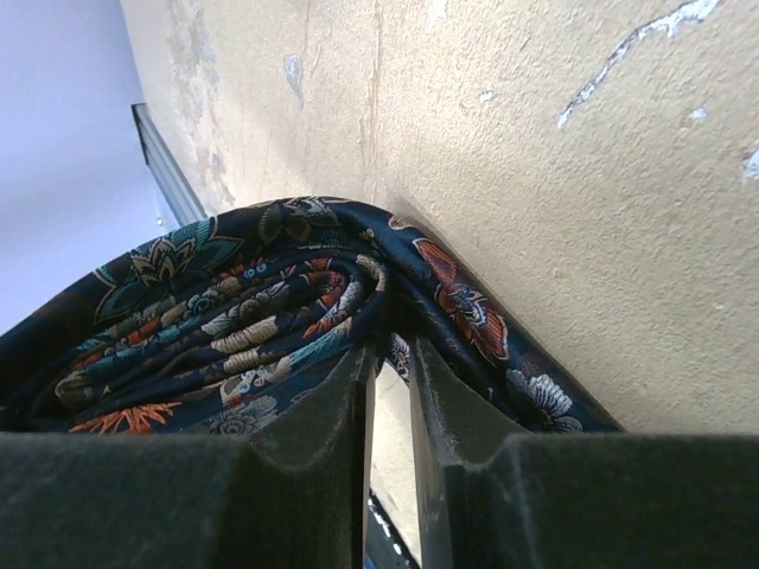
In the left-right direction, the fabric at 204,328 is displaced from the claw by five centimetres left.
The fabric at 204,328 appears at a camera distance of thirteen centimetres.
